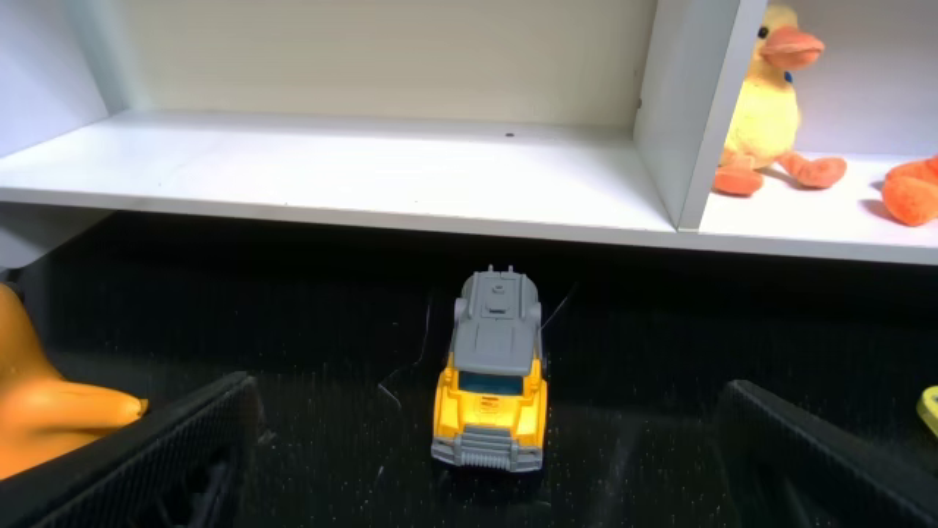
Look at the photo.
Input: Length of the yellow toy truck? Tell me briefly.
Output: Estimated 10.9 cm.
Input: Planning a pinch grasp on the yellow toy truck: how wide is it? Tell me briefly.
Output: Probably around 4.7 cm.
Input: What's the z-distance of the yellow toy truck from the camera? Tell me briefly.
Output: 23.4 cm.
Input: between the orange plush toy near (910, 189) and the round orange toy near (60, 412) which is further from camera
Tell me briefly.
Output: The orange plush toy is the more distant one.
